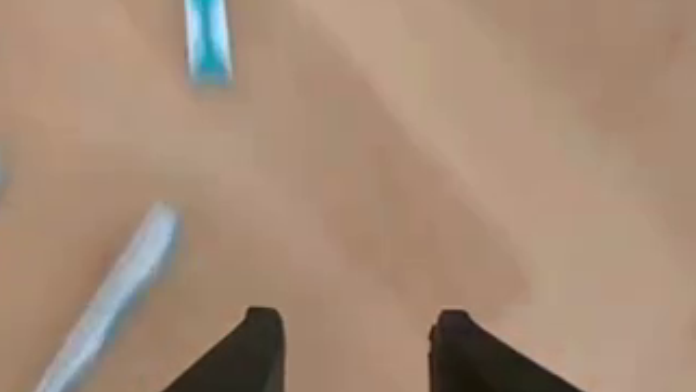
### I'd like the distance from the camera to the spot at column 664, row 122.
267 mm.

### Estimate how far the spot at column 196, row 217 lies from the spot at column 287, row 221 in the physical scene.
31 mm or so.

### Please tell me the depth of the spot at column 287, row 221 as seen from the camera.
About 243 mm from the camera.

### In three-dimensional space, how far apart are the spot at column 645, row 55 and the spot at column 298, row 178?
I'd say 135 mm.

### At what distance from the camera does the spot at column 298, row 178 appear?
Close to 244 mm.

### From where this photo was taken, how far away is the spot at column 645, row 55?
Approximately 267 mm.

